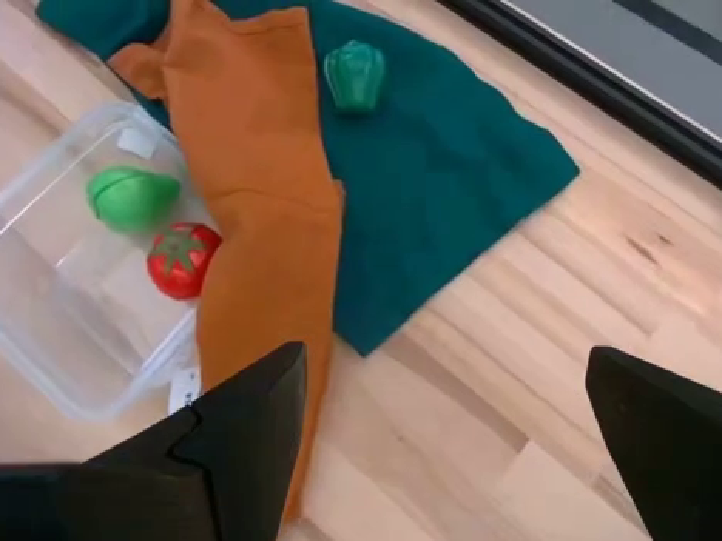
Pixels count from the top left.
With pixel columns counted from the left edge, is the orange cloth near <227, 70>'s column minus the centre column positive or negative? negative
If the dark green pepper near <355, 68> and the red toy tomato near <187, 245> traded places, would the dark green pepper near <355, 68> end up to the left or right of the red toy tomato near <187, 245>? left
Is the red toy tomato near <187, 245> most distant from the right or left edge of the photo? right
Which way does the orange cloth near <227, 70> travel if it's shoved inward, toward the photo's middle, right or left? right
